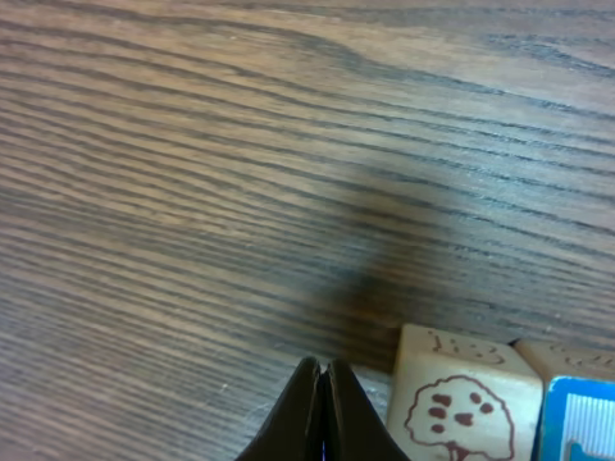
(1) What's the depth to point [427, 423]?
Solution: 87 mm.
(2) Identify the one closer to the camera: point [9, 418] or point [613, 264].
Solution: Point [613, 264].
(3) In this picture, how far from the camera is point [144, 292]?
Solution: 139 mm.
(4) From where this photo was taken, how far away is point [45, 58]?
Solution: 148 mm.
(5) I need the actual distance from point [427, 423] to point [45, 58], not the on-screen one.
Solution: 167 mm.
